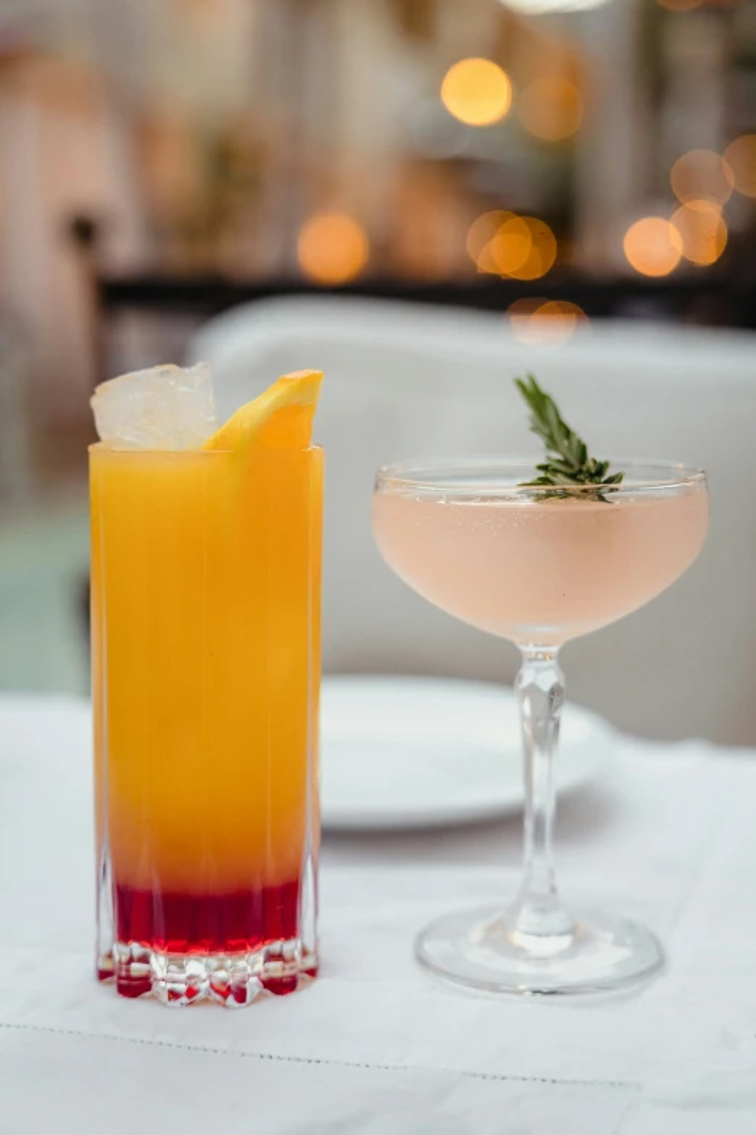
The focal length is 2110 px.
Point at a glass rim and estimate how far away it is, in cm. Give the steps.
Position in the image: (526, 466)
Endpoints: (375, 474), (706, 477)
Size in the image = sqrt((706 - 375)^2 + (477 - 474)^2) = 331 px
Physical size ≈ 9.5 cm
Depth = focal length * physical size / size in the image = 2110 * 9.5 / 331 = 60.6 cm
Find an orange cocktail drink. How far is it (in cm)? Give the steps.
Position in the image: (209, 713)
Endpoints: (200, 996), (222, 431)
Size in the image = sqrt((222 - 200)^2 + (996 - 431)^2) = 565 px
Physical size ≈ 14.8 cm
Depth = focal length * physical size / size in the image = 2110 * 14.8 / 565 = 55.3 cm
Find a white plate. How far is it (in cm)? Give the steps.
Position in the image: (435, 751)
Endpoints: (322, 757), (611, 745)
Size in the image = sqrt((611 - 322)^2 + (757 - 745)^2) = 289 px
Physical size ≈ 10.1 cm
Depth = focal length * physical size / size in the image = 2110 * 10.1 / 289 = 73.7 cm
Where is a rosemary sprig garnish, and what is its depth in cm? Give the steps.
Position in the image: (564, 450)
Endpoints: (517, 379), (606, 503)
Size in the image = sqrt((606 - 517)^2 + (503 - 379)^2) = 153 px
Physical size ≈ 4.2 cm
Depth = focal length * physical size / size in the image = 2110 * 4.2 / 153 = 57.9 cm
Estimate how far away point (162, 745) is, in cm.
55.1
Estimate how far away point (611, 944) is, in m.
0.579
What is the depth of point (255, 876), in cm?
55.7
